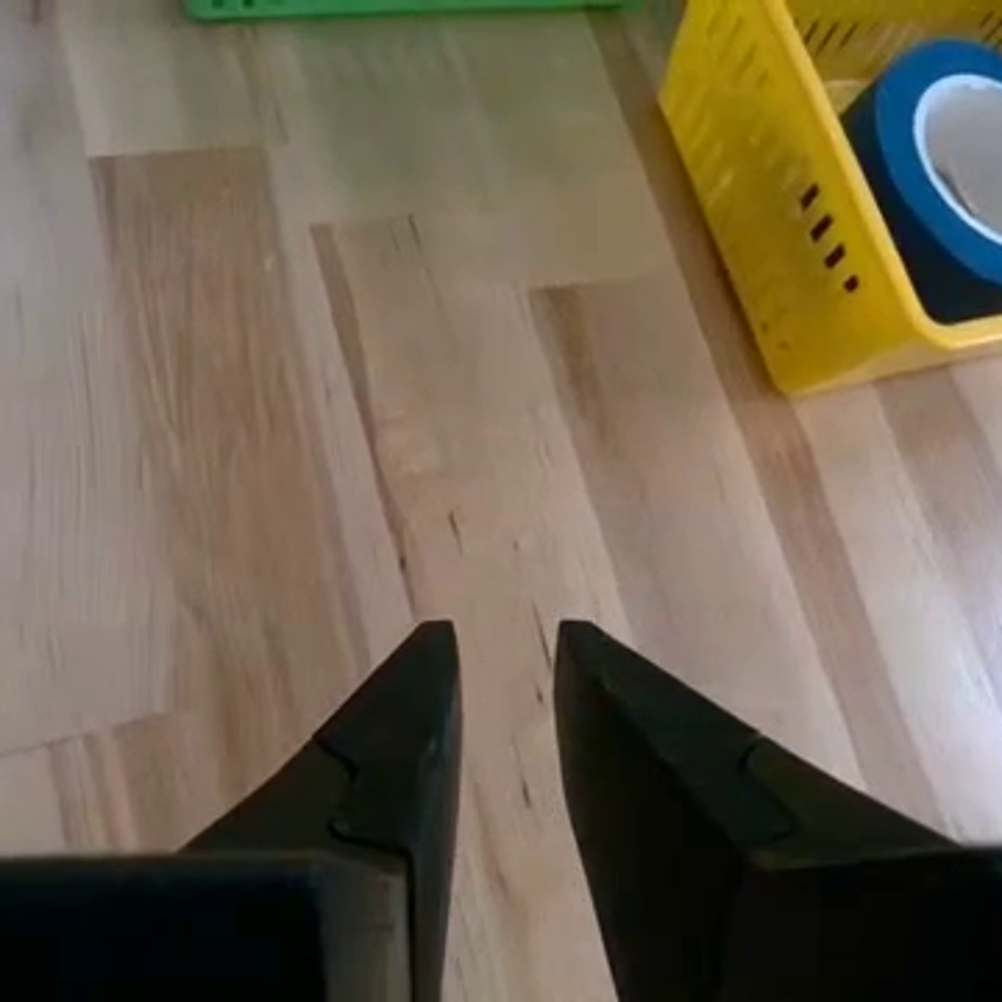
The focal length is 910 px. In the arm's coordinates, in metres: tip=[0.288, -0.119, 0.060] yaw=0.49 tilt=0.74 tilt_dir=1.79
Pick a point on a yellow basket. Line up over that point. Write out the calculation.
Yellow basket: at (777, 59)
Going straight down, the gripper lands at: (403, 722)
Error right in the image ≈ 0.064 m
Error up in the image ≈ 0.127 m
Image right, in the arm's axes = (cos(yaw), sin(yaw)) = (cos(0.49), sin(0.49)) = (0.882, 0.471)
Image up, in the arm's axes = (-sin(yaw), cos(yaw)) = (-0.471, 0.882)
Move = error right · image right + error up · image up = 0.064 · (0.882, 0.471) + 0.127 · (-0.471, 0.882) = (-0.003, 0.142) m
Target = tip + move = (0.288, -0.119) + (-0.003, 0.142) = (0.285, 0.023) m
Distance to move = √((-0.003)² + 0.142²) = 0.142 m
Lined up to begin with (within 0.02 m)? 0.142 ≥ 0.02, so no
